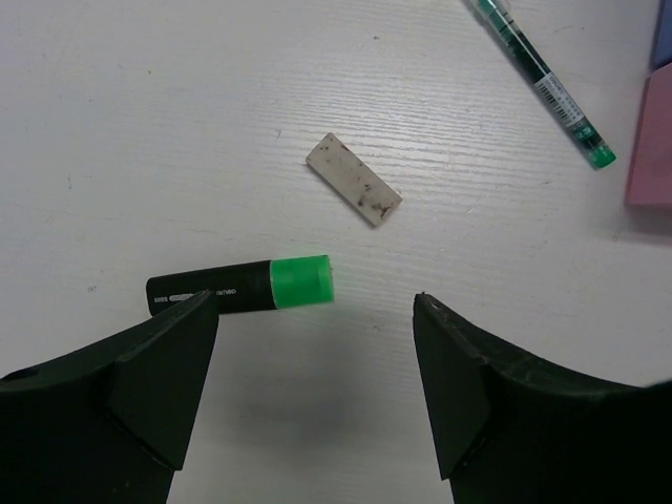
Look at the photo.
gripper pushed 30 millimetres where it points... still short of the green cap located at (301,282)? yes
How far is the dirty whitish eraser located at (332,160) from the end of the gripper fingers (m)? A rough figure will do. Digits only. 0.10
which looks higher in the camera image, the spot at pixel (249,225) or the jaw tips the spot at pixel (249,225)
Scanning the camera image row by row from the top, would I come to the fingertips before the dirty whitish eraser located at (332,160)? no
